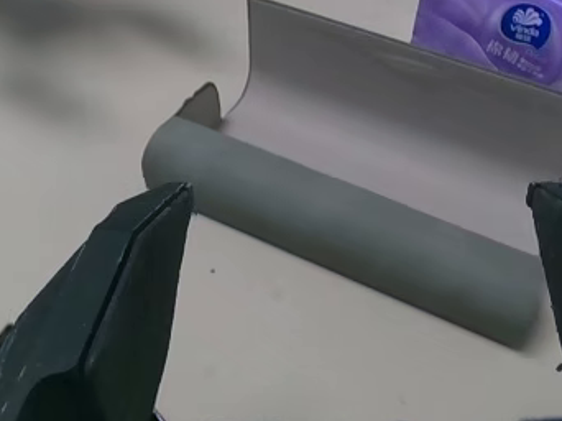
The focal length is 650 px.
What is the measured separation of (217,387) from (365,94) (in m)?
0.15

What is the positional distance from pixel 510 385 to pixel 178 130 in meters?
0.15

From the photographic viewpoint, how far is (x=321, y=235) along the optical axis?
0.768 ft

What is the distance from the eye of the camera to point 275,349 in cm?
21.4

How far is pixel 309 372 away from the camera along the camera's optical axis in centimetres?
20.9

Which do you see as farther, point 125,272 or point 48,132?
point 48,132

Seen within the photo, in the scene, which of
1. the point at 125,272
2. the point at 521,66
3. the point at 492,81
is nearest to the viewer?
the point at 125,272

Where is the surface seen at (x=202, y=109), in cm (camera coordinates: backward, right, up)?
(-27.5, -3.3, 4.3)

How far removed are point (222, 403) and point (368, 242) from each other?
0.07 m

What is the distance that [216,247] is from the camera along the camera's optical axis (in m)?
0.24

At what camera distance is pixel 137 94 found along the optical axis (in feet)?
1.01

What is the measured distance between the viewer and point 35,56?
1.053 feet

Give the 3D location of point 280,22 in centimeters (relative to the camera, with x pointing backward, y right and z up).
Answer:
(-28.6, 0.0, 8.4)

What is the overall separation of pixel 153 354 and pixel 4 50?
10.62 inches

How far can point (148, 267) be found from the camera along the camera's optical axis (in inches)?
4.04

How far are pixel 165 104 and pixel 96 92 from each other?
3.3cm

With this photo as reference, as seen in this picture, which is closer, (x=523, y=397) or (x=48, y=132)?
(x=523, y=397)

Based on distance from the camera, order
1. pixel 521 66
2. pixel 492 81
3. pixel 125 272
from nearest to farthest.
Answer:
1. pixel 125 272
2. pixel 492 81
3. pixel 521 66

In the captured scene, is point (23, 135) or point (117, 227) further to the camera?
point (23, 135)

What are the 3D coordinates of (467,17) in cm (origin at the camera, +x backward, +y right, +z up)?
(-32.0, 9.5, 9.8)

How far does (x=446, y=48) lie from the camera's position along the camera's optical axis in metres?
0.34

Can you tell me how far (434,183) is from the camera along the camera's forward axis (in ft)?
0.93

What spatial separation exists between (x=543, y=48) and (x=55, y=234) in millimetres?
230
